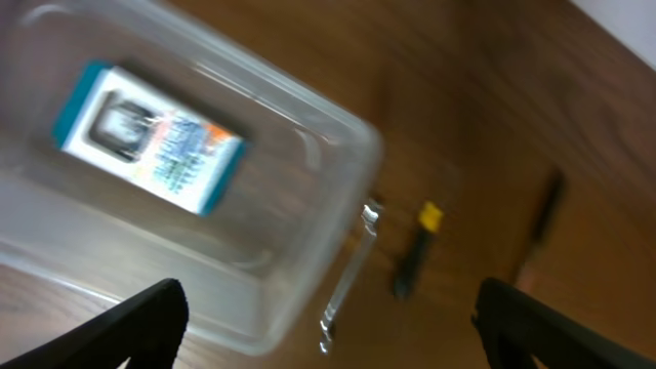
In the camera frame (x right, y down, z forward), what are the coordinates of the handle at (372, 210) if the origin is placed at the point where the gripper's fingertips meet? Use mm.
=> (49, -7, 247)
